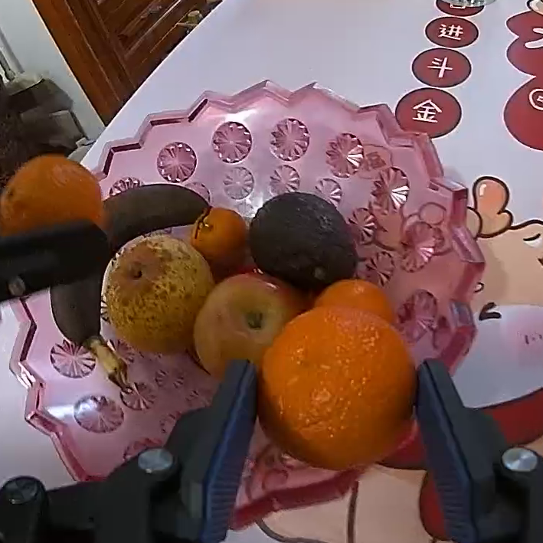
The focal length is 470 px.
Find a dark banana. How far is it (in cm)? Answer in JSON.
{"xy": [151, 211], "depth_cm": 29.2}
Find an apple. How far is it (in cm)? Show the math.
Position in the image: (242, 325)
Edge pixels: (207, 370), (270, 280)
Size in pixels = sqrt((270 - 207)^2 + (370 - 280)^2) = 110 px
Real size: about 5.7 cm
Depth = focal length * real size / size in pixels = 470 * 5.7 / 110 = 24.4 cm
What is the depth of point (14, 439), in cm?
26.5
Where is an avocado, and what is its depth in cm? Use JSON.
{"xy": [302, 237], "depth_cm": 24.7}
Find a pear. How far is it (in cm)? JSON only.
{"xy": [155, 292], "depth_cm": 24.2}
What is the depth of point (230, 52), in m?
0.467
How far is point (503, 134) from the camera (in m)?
0.354
